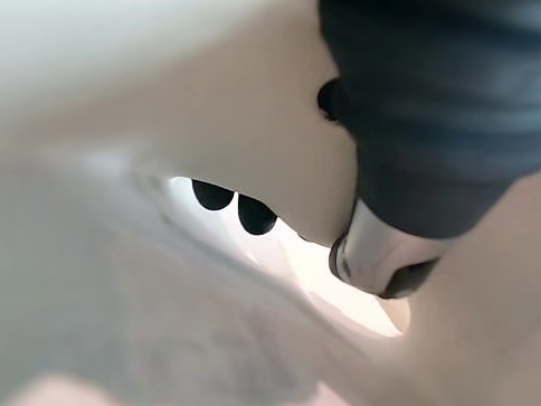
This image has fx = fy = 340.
Question: Say which is nearer to the lens: pixel <290, 169> or pixel <436, 154>.
Answer: pixel <436, 154>

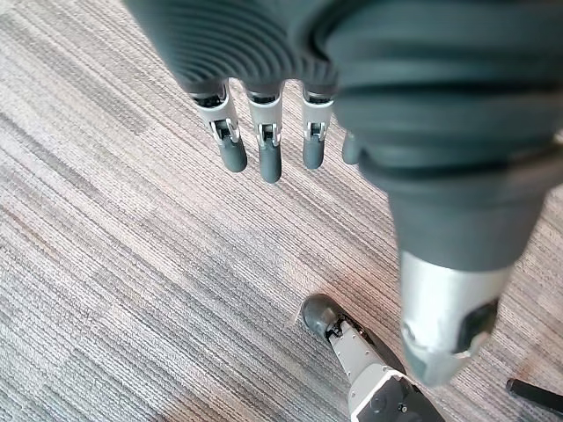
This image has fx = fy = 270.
Question: Say which is nearer to the lens: pixel <383, 245> or pixel <539, 30>.
Answer: pixel <539, 30>

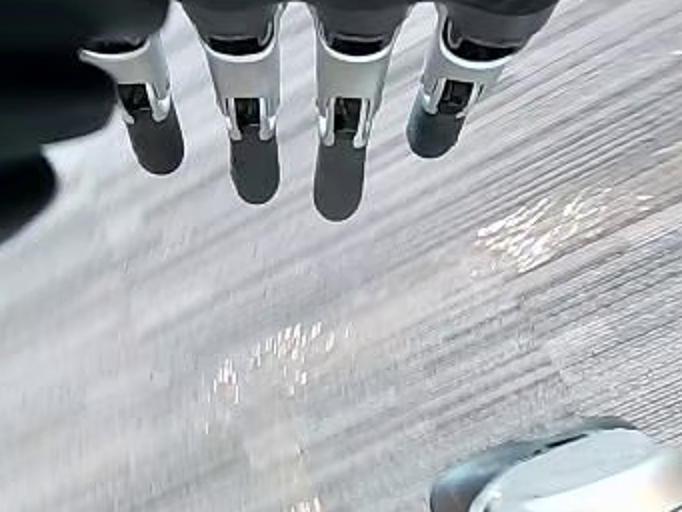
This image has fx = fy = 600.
Question: Say which is nearer to the lens: pixel <119, 189> or pixel <467, 37>.
Answer: pixel <467, 37>

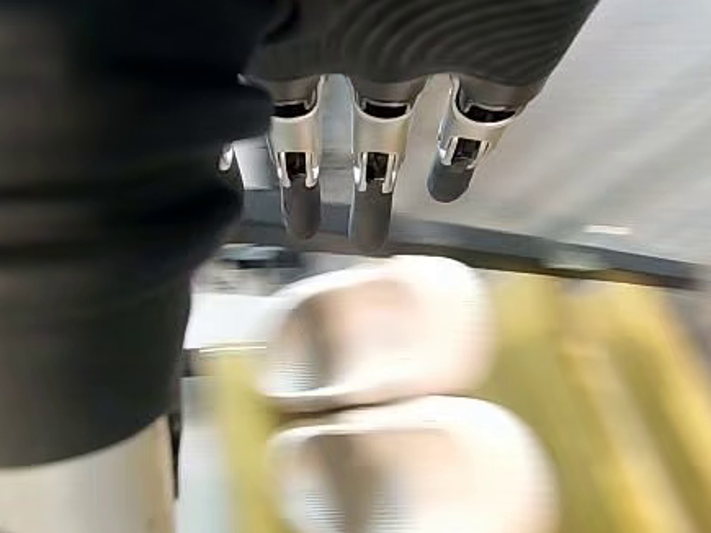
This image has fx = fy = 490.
Question: Say which is nearer to the lens: pixel <76, 94> or pixel <615, 165>.
Answer: pixel <76, 94>

